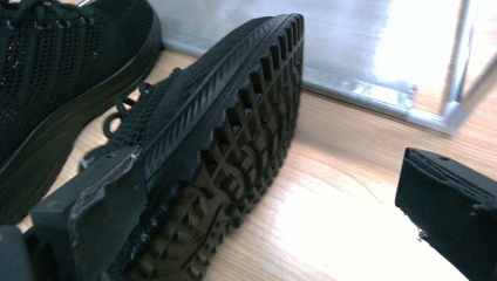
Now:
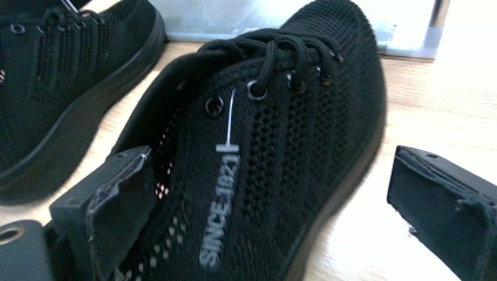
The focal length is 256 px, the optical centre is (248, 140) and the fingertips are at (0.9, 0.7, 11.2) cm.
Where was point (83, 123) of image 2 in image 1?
[56, 143]
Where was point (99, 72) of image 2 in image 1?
[81, 83]
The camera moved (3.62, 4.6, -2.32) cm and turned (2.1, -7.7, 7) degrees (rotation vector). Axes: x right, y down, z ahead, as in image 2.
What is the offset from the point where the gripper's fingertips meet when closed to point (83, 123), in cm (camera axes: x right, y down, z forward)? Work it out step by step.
Match in image 1: (56, 143)
Lens distortion: small
With the camera's turn undone = (56, 143) rotated by (-2.1, 7.7, -7) degrees = (107, 171)
Shift in y = 171 - 123 = 48 px
Pixels from centre = 171 - 140 = 31 px
Depth = (focal length * move down - pixels from centre * move ahead) / shift = (256 * 4.6 - 31 * (-2.32)) / 48 = (1177.6 - (-71.92)) / 48 = 1249.52 / 48 = 26.0 cm
Right of the camera = (x - centre x) * depth / focal length = (83 - 248) * 26.0 / 256 = -16.8 cm
Down from the camera = (y - centre y) * depth / focal length = (123 - 140) * 26.0 / 256 = -1.7 cm
Offset = (right, down, depth) - fingertips = (-16.8, -1.7, 26.0) - (0.9, 0.7, 11.2) = (-17.7, -2.4, 14.8) cm
Would closing now pinch that exact spot? no
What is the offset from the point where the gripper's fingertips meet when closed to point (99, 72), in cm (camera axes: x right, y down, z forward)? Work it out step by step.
Match in image 1: (81, 83)
Lens distortion: small
With the camera's turn undone = (81, 83) rotated by (-2.1, 7.7, -7) degrees = (123, 114)
Shift in y = 114 - 72 = 42 px
Pixels from centre = 114 - 140 = -26 px
Depth = (focal length * move down - pixels from centre * move ahead) / shift = (256 * 4.6 - (-26) * (-2.32)) / 42 = (1177.6 - 60.32) / 42 = 1117.28 / 42 = 26.6 cm
Right of the camera: about -15.6 cm
Down from the camera: about -7.2 cm
Offset = (right, down, depth) - fingertips = (-15.6, -7.2, 26.6) - (0.9, 0.7, 11.2) = (-16.5, -7.9, 15.4) cm
Would closing now pinch that exact spot? no
